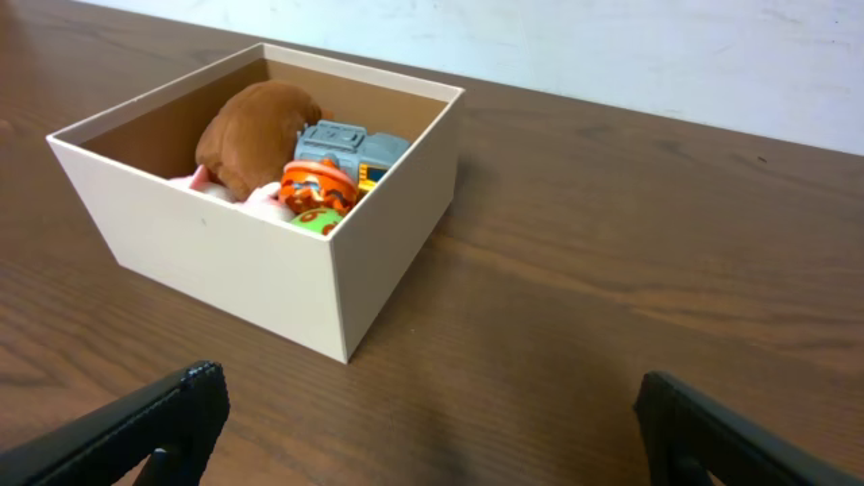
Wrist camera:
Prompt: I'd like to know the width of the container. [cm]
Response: 21.9 centimetres.

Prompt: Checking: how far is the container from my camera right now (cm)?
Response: 23.3 centimetres.

